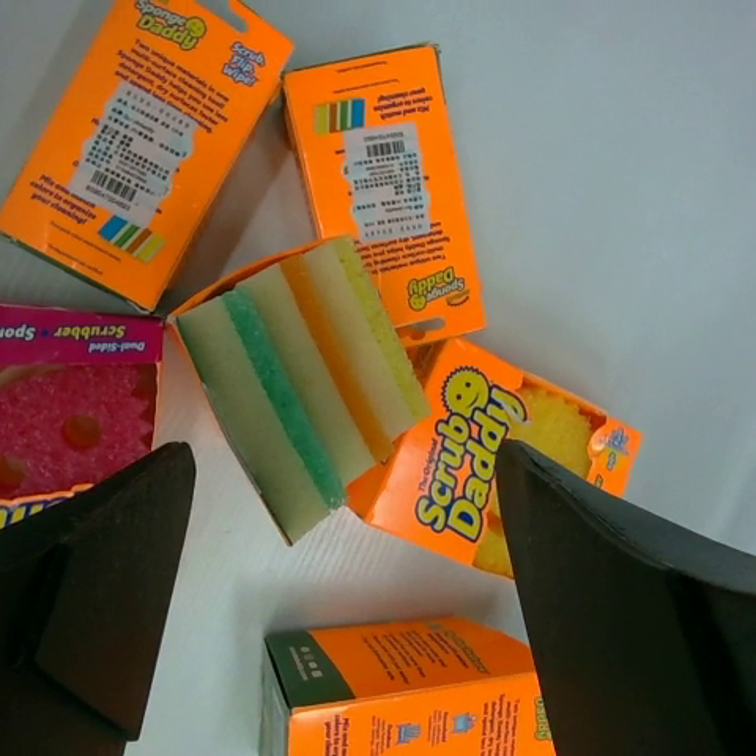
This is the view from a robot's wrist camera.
Should a centred tool travel towards or away from the left side of the frame to grab the orange pack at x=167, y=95?
Towards.
Camera's-eye view: which sideways move, left or right, would risk hitting the orange pack?
Left.
